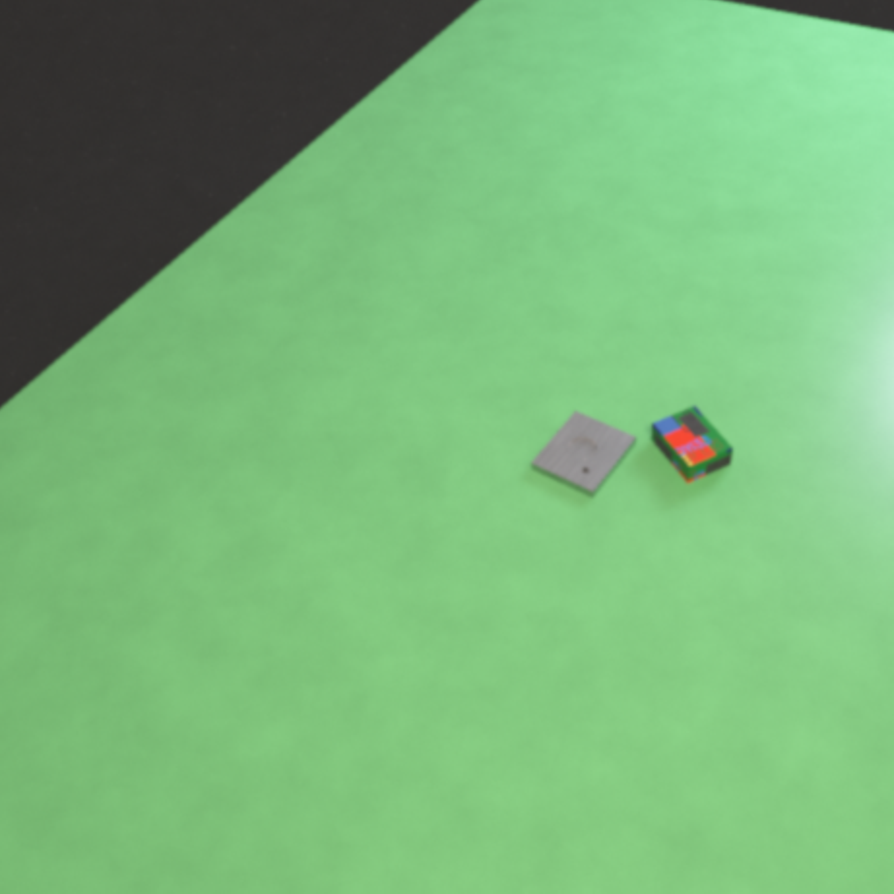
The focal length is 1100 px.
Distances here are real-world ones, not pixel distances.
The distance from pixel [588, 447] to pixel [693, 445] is 110 mm.
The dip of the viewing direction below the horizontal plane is 47°.
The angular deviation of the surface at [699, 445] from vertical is 90°.
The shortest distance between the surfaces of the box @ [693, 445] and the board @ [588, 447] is 16 mm.
